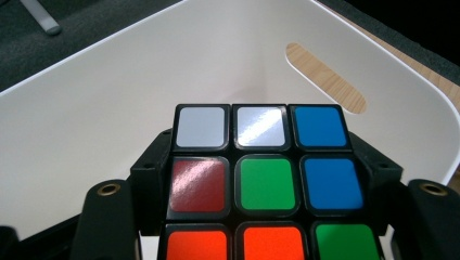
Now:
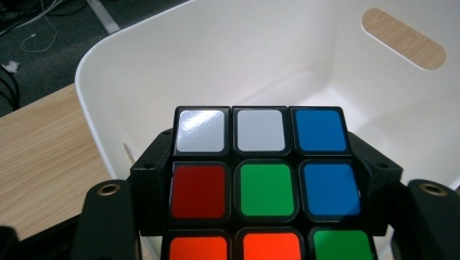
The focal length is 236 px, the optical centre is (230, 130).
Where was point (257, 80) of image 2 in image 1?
hidden
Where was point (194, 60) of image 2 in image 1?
[84, 127]
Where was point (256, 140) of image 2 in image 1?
moved
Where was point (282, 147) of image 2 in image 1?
moved
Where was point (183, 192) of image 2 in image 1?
moved
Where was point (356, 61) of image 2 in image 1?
[287, 92]
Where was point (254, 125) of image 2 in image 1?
moved
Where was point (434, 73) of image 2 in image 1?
[358, 117]
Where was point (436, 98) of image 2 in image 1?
hidden
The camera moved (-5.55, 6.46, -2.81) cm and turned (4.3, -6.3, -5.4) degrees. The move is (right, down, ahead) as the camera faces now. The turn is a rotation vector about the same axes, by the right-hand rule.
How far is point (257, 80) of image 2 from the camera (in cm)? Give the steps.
Match in image 1: hidden, so can't triangulate
Depth ≈ 28.6 cm
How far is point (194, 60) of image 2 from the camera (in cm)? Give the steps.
Match in image 1: (84, 127)
Lens distortion: small
Corrected for the turn = (84, 127) rotated by (-4.3, 6.3, 5.4) degrees = (118, 133)
Parallax in x = 118 − 194 = -76 px
Pixels from centre = 118 − 230 = -112 px
Depth = (focal length × move right − pixels from centre × move ahead) ÷ parallax = (236 × (-5.55) − (-112) × (-2.81)) ÷ (-76) = (-1309.8 − 314.72) ÷ (-76) = -1624.52 ÷ (-76) = 21.4 cm
